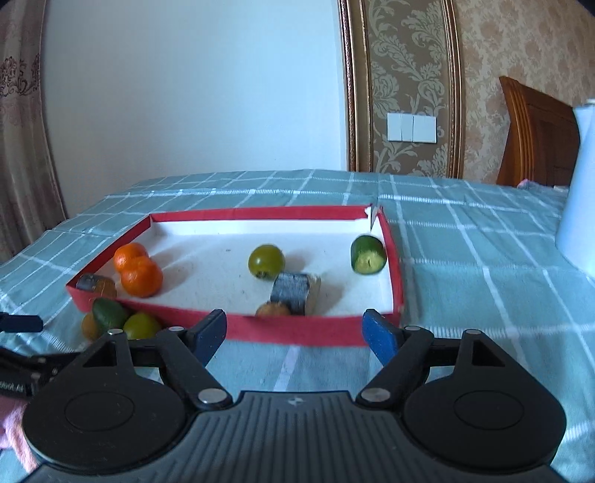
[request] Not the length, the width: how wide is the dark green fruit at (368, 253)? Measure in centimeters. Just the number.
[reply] 3.3
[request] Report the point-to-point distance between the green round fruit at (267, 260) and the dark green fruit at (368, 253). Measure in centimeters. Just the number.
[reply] 9.2
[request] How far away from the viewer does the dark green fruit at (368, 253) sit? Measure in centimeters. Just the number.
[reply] 24.6
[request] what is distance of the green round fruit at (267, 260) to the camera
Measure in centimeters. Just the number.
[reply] 25.1
